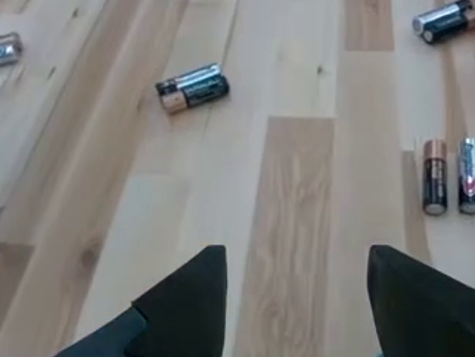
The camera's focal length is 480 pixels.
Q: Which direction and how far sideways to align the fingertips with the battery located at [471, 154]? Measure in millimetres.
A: My estimate is 124 mm to the right.
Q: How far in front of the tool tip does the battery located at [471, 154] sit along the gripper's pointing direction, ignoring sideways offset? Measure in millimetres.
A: 187 mm along the approach axis.
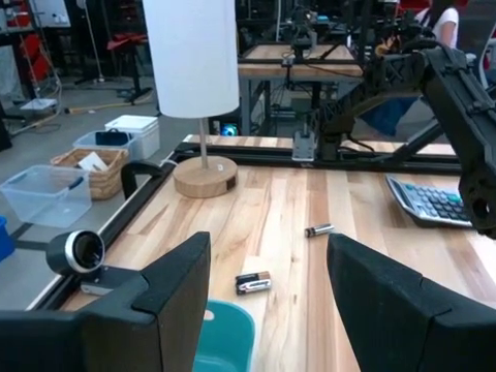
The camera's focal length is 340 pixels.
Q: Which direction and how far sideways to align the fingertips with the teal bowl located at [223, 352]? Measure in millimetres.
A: My estimate is 28 mm to the left.
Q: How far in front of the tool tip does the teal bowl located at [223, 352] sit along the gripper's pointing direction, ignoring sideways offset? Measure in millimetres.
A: 182 mm along the approach axis.
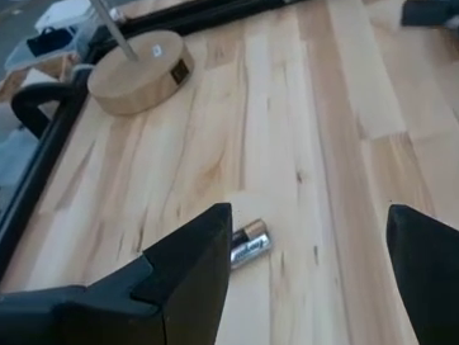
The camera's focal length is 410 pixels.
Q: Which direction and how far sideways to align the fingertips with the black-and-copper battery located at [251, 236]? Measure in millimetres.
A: My estimate is 29 mm to the left.
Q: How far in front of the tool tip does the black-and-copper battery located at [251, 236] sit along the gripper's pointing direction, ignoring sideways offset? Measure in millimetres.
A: 188 mm along the approach axis.
